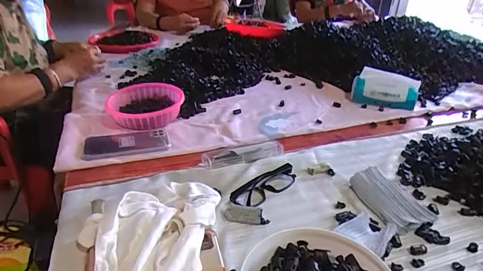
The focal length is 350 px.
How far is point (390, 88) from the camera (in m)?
0.924
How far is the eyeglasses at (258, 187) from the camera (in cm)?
58.0
